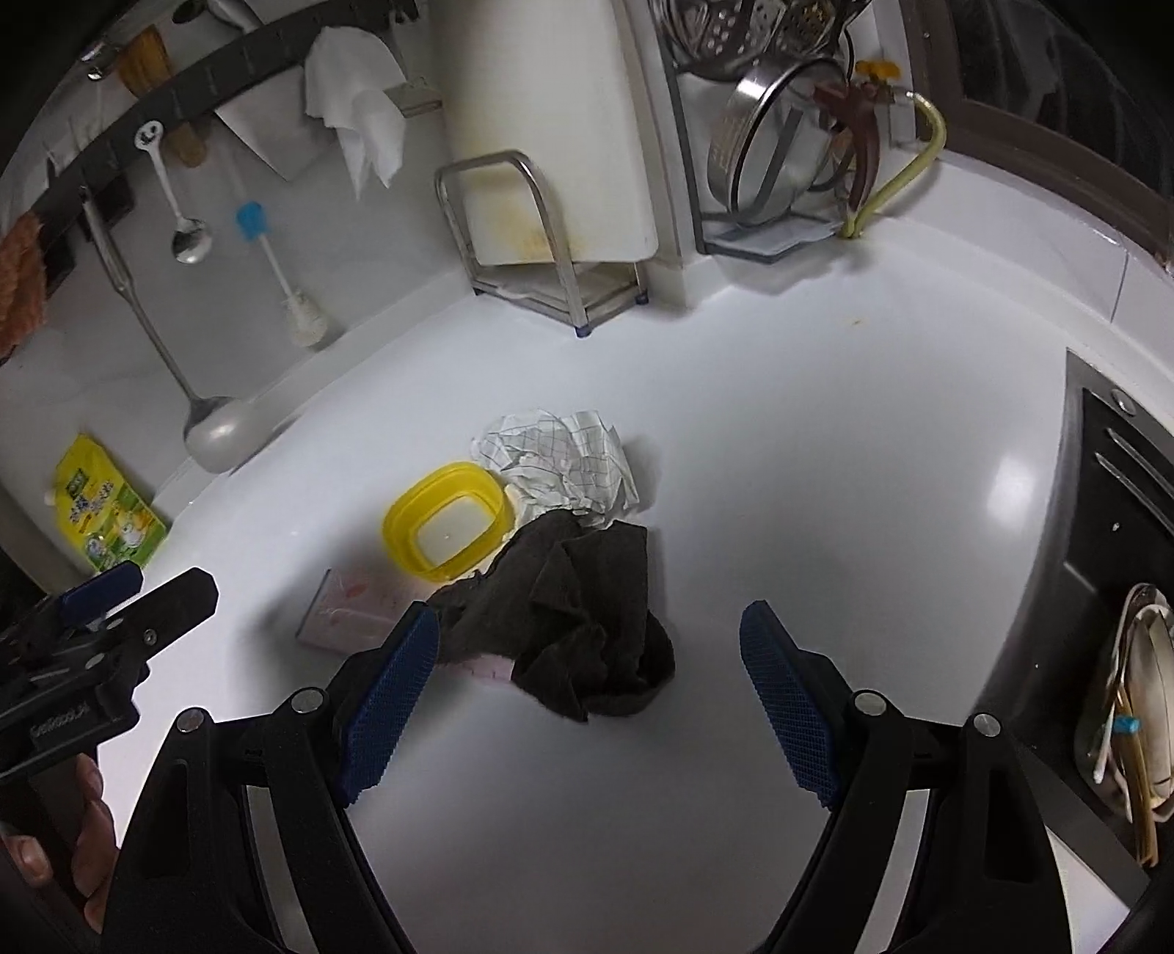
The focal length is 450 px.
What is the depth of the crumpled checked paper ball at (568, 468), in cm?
21.7
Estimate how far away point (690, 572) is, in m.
0.208
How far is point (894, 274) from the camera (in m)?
0.357
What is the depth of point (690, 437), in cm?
26.4
